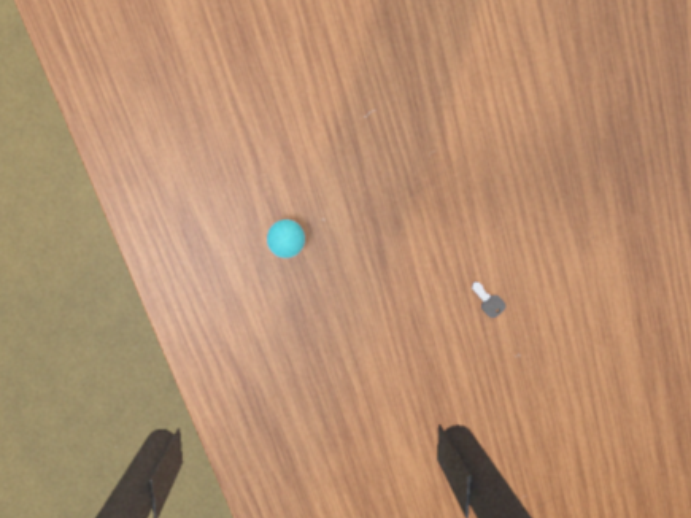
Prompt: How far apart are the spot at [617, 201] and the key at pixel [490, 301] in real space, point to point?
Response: Somewhere around 5.8 inches.

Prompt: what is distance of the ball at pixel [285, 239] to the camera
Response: Close to 16.2 inches.

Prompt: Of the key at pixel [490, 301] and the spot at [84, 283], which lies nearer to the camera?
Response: Looks like the key at pixel [490, 301].

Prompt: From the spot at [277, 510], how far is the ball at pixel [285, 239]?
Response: They're about 11.8 inches apart.

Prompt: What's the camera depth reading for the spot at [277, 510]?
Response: The camera is 19.1 inches from the spot at [277, 510].

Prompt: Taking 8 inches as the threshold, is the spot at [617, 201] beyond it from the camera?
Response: yep

